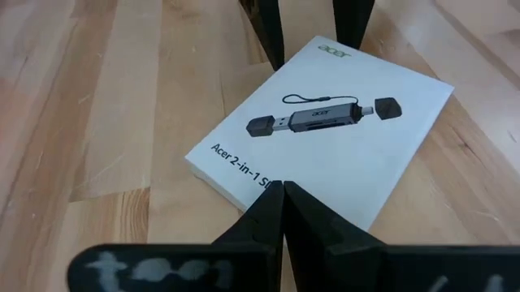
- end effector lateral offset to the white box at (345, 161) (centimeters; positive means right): 3
